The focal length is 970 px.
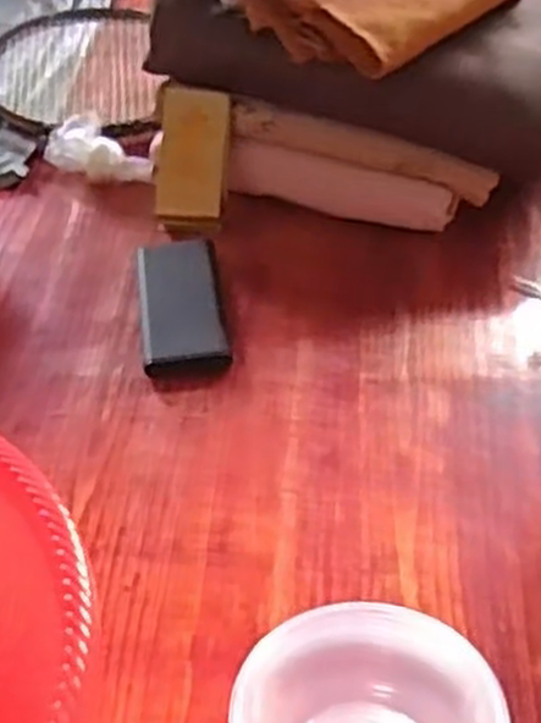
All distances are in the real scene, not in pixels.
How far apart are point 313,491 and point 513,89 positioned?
0.346 metres

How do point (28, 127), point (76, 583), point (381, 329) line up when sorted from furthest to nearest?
point (28, 127) > point (381, 329) > point (76, 583)

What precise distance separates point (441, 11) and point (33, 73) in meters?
0.448

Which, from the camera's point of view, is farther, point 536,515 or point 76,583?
point 536,515

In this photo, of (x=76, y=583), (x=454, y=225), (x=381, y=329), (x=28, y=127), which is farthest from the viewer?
(x=28, y=127)

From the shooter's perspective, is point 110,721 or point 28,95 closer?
point 110,721

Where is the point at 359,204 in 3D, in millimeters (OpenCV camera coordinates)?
(71, -125, 809)

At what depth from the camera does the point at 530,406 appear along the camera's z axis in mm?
666

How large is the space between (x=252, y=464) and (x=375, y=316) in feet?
0.565

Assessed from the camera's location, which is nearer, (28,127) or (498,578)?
(498,578)

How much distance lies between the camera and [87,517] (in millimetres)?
596

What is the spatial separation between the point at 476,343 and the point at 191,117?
0.302 m

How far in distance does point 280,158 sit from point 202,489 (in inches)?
12.60

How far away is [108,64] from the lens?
3.537ft

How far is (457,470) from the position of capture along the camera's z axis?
2.056 ft

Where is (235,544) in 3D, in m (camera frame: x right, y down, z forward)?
(-0.021, 0.110, 0.581)

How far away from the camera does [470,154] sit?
0.787 meters

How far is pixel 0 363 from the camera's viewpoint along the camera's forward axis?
2.354ft

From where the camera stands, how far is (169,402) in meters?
0.678

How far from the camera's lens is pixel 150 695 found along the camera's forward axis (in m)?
0.506

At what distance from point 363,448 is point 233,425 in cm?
9.0

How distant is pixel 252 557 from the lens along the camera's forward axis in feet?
1.885

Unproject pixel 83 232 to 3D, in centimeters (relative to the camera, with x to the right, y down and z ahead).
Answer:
(-16.1, -11.0, 84.4)
